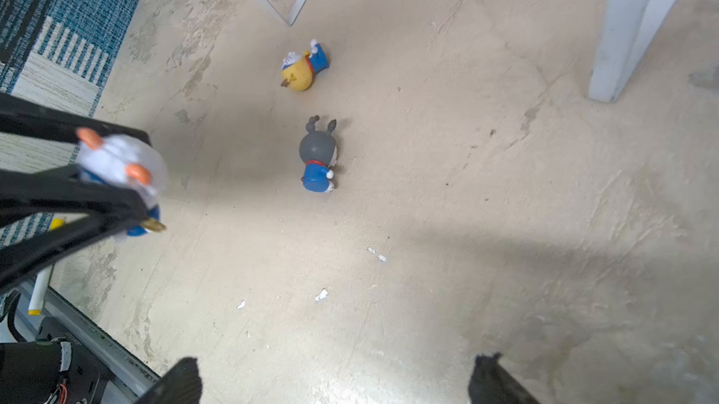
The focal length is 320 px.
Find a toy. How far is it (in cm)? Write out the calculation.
Pixel: (301, 69)
Opposite edges: (282, 86), (321, 47)
Span in the image = √((321 - 282)² + (86 - 47)²) = 55 px
Physical span ≈ 4.5 cm
Depth = focal length × physical span / span in the image = 320 × 4.5 / 55 = 26.2 cm
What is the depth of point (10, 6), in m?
0.54
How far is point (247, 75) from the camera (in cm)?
35.1
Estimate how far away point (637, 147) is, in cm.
15.4
